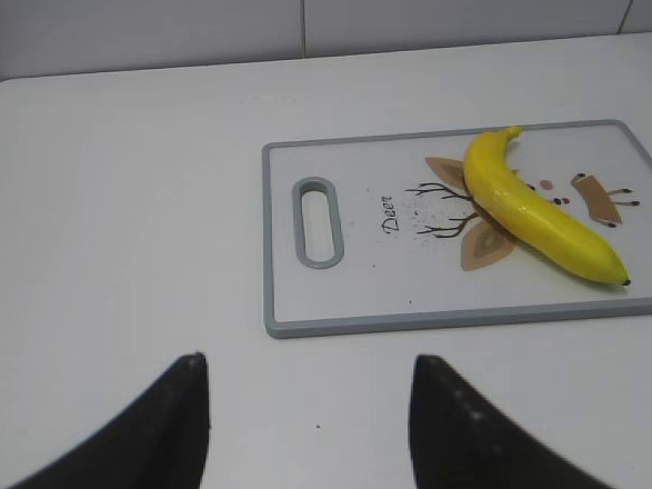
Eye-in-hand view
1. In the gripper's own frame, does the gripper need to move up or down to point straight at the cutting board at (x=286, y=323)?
down
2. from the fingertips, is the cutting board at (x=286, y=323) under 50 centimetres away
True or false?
true
